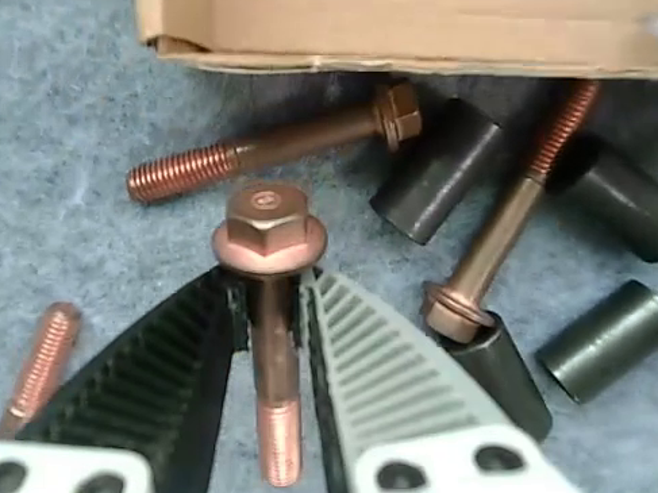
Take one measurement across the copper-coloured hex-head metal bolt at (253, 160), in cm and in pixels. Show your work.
Real size ≈ 7.5 cm
Opposite edges: (135, 199), (418, 108)
Size in pixels = √((418 − 135)² + (199 − 108)²) = 297 px
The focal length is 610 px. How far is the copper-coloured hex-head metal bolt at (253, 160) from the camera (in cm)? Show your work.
Distance from the camera = focal length × real size ÷ size in pixels = 610 × 7.5 ÷ 297 = 15.4 cm
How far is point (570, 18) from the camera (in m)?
0.15
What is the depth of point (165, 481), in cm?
7.8
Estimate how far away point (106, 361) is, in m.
0.10
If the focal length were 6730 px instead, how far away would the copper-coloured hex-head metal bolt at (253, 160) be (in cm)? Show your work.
Distance from the camera = focal length × real size ÷ size in pixels = 6730 × 7.5 ÷ 297 = 169.9 cm
